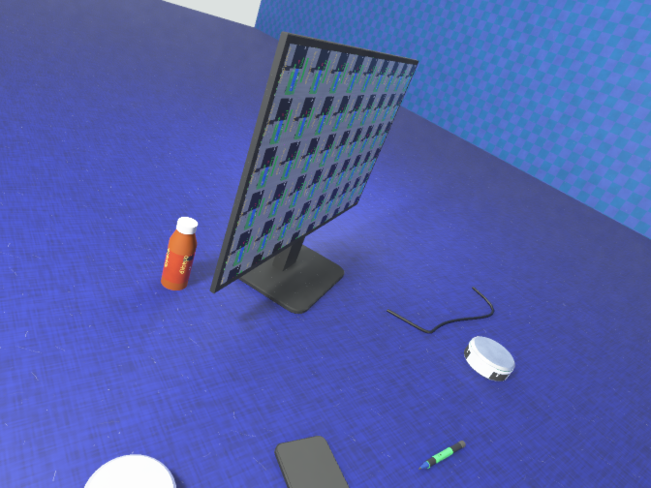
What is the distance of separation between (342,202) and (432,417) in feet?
1.514

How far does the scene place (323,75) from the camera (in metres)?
0.557

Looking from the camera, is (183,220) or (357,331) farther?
(357,331)

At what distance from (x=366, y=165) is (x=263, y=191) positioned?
1.444 ft

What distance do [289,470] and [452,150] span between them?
92.14 inches

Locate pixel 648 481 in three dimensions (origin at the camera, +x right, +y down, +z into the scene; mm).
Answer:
(513, 379, 728)

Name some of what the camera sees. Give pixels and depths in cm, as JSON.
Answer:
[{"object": "can", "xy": [489, 358], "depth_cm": 80.1}, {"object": "monitor", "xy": [308, 164], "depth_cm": 66.4}, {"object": "pen", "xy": [443, 455], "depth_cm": 60.7}]

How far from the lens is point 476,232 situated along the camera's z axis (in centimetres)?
147.1

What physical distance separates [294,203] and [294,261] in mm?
213

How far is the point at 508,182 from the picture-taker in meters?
2.321

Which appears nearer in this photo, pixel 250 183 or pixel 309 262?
pixel 250 183

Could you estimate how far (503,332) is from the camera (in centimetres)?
97.1

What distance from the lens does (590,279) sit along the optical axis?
1.466 meters

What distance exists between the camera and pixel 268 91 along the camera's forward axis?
470 millimetres

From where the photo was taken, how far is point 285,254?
2.732ft

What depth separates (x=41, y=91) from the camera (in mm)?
1221

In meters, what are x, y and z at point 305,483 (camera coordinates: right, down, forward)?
(-0.023, 0.274, 0.498)

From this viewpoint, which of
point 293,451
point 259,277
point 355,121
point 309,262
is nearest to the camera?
point 293,451
